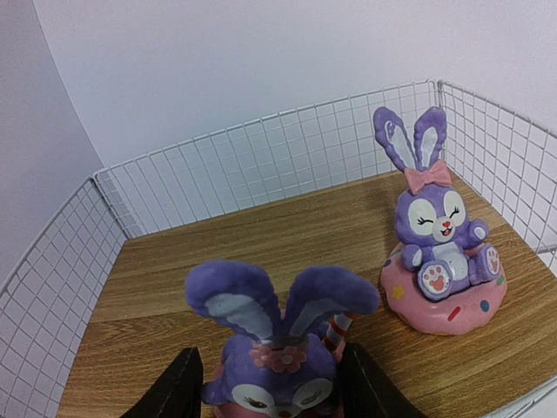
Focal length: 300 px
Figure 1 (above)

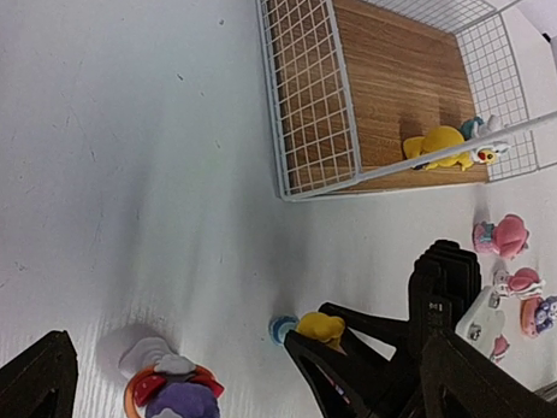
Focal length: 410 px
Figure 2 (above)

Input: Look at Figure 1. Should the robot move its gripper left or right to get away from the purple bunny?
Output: Left
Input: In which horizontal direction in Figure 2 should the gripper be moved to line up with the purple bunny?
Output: Left
